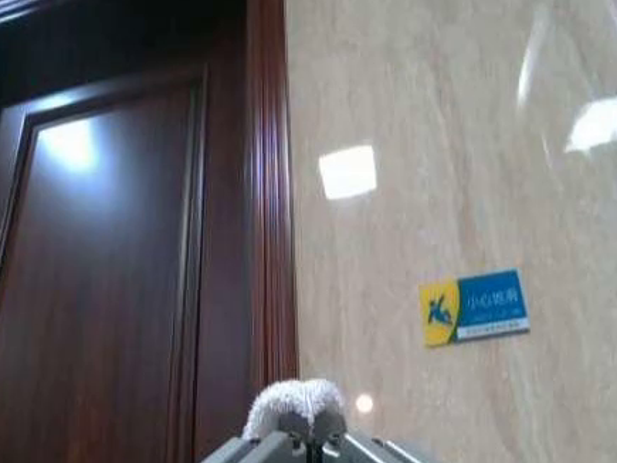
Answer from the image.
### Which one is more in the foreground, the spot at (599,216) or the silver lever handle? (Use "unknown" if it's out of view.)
unknown

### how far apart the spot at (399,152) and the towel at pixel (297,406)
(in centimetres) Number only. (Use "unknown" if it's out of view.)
52.2

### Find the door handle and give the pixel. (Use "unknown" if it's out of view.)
unknown

